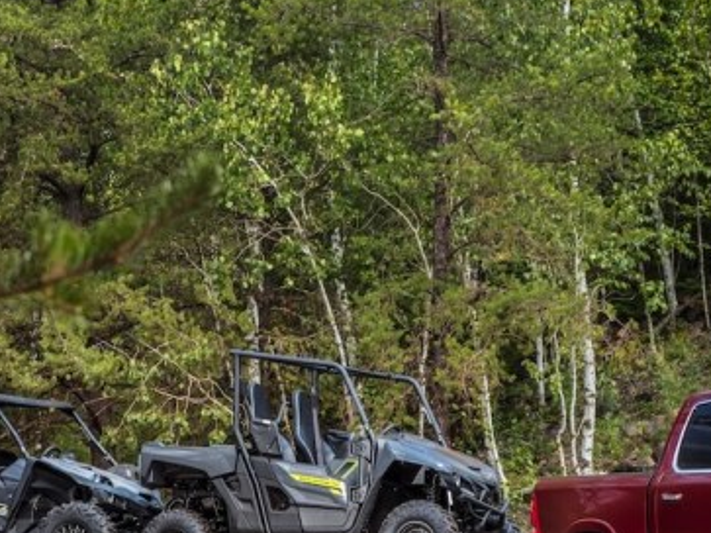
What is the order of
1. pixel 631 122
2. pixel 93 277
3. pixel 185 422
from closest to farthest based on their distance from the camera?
pixel 93 277 → pixel 185 422 → pixel 631 122

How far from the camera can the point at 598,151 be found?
2853cm

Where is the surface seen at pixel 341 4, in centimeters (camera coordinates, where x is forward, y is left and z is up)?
(2920, 18, 370)

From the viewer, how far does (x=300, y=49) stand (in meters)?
32.3

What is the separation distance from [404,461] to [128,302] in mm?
9817

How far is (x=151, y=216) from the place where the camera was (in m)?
4.16

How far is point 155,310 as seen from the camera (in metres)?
27.9

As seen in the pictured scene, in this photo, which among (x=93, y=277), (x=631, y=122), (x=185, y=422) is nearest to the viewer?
(x=93, y=277)

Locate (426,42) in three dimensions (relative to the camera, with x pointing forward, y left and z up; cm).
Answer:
(2941, -102, 321)

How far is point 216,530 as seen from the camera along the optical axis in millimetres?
19163

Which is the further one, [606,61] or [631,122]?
[631,122]

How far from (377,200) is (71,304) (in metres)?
27.6

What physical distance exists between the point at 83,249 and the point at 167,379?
24490mm

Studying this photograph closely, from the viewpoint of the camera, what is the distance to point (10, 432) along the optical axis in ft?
65.3

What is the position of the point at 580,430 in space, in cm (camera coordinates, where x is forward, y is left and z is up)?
(3168, -353, -256)

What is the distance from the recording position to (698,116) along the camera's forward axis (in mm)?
40067

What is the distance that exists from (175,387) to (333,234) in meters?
3.74

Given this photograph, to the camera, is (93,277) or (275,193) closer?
(93,277)

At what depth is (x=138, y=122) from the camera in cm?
2933

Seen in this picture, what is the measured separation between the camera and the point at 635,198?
112 ft

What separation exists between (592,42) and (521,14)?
235cm

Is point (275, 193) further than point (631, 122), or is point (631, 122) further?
point (631, 122)

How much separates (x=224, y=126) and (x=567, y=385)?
1241 centimetres
